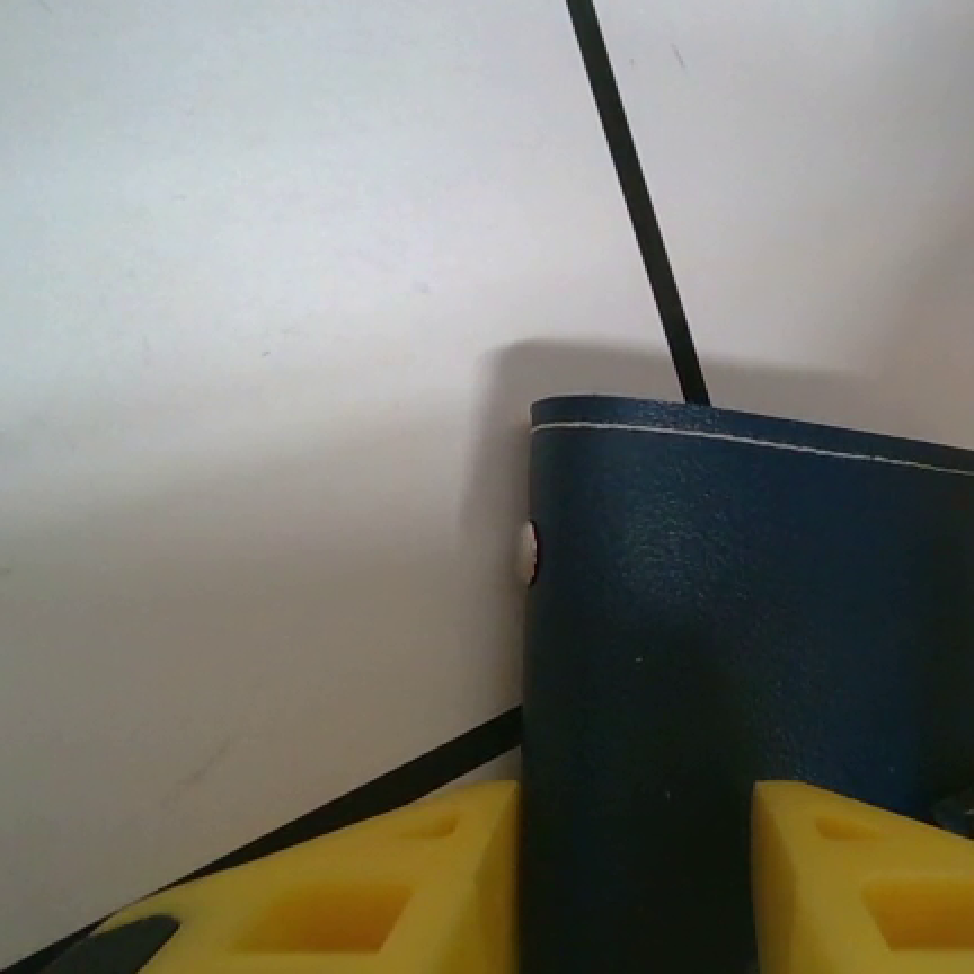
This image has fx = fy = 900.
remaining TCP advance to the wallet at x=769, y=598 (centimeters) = 1
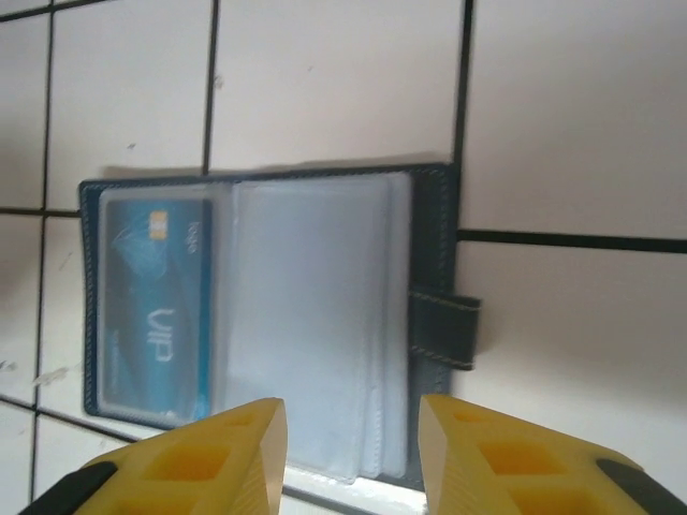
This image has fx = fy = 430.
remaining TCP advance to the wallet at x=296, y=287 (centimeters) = 7
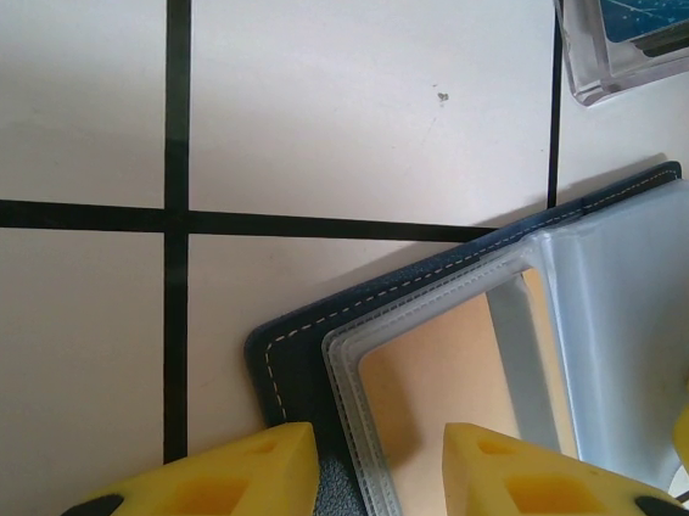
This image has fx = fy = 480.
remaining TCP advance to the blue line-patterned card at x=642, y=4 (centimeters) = 7
